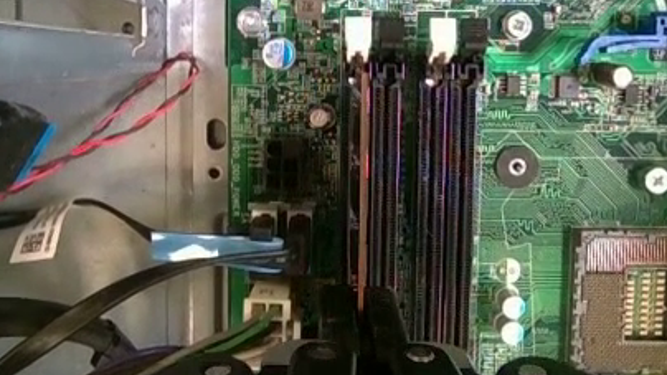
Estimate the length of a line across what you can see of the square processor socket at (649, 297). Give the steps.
Physical span ≈ 4.1 cm
Edge pixels: (649, 228), (649, 372)
Span in the image = 372 - 228 = 144 px
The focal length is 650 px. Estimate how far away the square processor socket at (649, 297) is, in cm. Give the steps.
Depth = focal length * physical span / span in the image = 650 * 4.1 / 144 = 18.5 cm
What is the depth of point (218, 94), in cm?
19.0
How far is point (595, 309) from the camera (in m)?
0.183
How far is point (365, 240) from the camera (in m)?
0.172
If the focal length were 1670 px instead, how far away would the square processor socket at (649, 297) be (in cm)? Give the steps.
Depth = focal length * physical span / span in the image = 1670 * 4.1 / 144 = 47.5 cm
